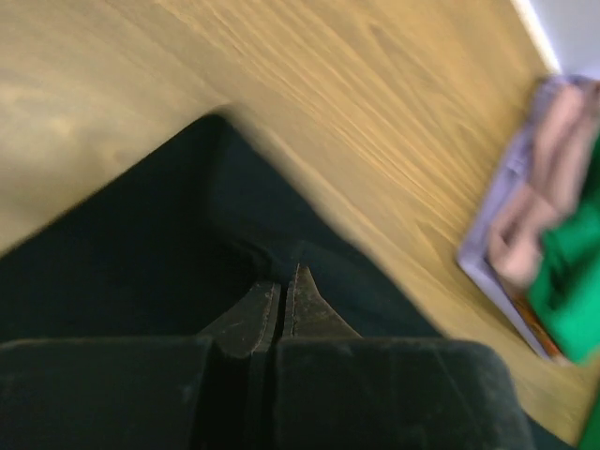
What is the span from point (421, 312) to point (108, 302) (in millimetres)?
250

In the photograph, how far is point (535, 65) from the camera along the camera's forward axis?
36.5 cm

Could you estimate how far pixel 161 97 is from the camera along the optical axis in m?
0.195

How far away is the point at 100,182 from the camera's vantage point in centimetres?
18.6

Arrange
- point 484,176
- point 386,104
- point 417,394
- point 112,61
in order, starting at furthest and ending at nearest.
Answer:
point 484,176, point 386,104, point 112,61, point 417,394

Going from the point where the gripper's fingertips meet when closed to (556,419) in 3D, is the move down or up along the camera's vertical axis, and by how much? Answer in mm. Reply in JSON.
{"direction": "down", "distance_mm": 246}

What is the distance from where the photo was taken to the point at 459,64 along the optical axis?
0.309 meters

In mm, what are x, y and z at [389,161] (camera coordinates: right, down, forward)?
(67, -53, 283)

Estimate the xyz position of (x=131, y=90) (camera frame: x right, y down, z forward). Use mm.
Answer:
(-88, -72, 187)

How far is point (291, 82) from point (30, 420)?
0.757 feet

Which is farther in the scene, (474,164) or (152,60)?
(474,164)

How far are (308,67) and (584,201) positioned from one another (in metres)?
0.260

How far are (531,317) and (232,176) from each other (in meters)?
0.321

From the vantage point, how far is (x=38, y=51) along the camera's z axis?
16.6cm

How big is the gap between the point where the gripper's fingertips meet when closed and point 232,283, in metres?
0.089

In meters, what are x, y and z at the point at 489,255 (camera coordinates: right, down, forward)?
(0.166, 0.022, 0.323)

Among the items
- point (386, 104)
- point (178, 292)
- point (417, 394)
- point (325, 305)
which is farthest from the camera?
point (386, 104)

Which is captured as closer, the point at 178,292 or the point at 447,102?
the point at 178,292

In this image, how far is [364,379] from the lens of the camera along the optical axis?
3.2cm

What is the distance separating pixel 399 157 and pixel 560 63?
0.810ft

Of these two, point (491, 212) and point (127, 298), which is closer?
point (127, 298)

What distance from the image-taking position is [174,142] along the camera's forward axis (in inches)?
7.90

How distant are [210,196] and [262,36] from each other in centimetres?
10.1

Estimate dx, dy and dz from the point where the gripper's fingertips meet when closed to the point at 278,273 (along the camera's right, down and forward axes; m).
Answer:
(-0.002, -0.001, -0.022)

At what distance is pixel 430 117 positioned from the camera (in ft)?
0.982

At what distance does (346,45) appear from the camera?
0.250 m

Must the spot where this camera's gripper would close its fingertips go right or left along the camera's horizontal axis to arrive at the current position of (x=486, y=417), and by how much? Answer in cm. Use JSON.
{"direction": "right", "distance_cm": 2.1}
